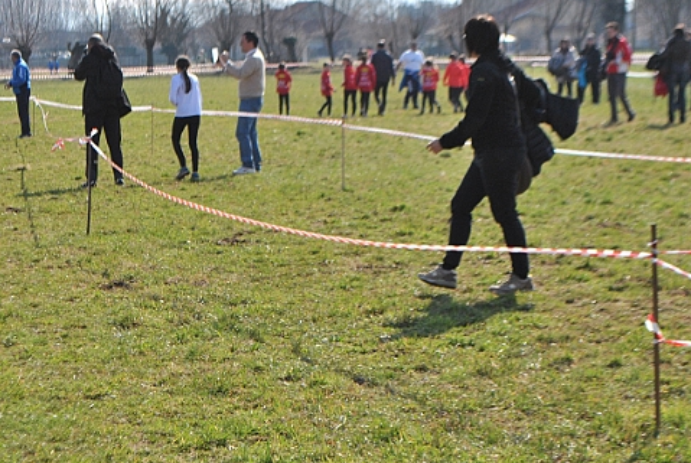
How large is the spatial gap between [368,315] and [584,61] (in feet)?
63.3

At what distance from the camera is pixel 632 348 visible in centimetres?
710

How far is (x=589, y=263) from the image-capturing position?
9.66 metres

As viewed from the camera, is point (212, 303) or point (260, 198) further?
point (260, 198)

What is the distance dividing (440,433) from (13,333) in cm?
361

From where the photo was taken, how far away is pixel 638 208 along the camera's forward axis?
1219 centimetres

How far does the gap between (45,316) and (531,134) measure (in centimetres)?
429

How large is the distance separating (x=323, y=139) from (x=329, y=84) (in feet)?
23.1

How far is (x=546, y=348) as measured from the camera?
23.6 ft

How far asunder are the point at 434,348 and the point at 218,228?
202 inches

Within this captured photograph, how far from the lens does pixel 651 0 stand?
76.0m

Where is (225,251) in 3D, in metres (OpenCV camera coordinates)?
(-1.26, 0.21, 10.62)

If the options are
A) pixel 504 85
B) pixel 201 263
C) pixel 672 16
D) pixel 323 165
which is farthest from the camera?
pixel 672 16

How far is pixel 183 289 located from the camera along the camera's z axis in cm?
904

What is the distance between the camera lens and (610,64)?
872 inches

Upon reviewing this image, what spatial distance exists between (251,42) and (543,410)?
1078 centimetres

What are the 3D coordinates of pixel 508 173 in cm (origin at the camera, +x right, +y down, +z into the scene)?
(134, -47, 840)

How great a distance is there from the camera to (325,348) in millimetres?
7309

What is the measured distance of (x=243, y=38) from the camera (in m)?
15.6

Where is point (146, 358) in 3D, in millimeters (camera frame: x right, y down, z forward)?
(-1396, 891, 7036)

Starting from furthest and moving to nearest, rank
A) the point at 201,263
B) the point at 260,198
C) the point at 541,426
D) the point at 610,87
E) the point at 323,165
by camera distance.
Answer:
1. the point at 610,87
2. the point at 323,165
3. the point at 260,198
4. the point at 201,263
5. the point at 541,426

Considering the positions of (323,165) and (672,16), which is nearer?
(323,165)

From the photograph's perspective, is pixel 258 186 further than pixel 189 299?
Yes
